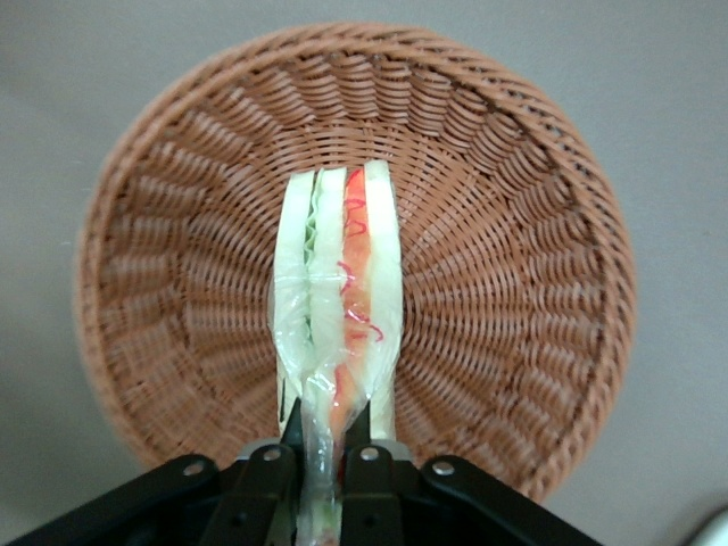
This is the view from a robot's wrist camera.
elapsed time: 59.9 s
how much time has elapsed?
59.9 seconds have elapsed.
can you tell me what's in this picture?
a black gripper is holding a plastic-wrapped sandwich over a round brown wicker basket on a grey surface.
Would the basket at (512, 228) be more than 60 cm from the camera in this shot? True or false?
false
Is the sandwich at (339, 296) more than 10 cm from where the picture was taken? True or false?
true
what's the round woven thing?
a wicker basket
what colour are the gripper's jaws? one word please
black
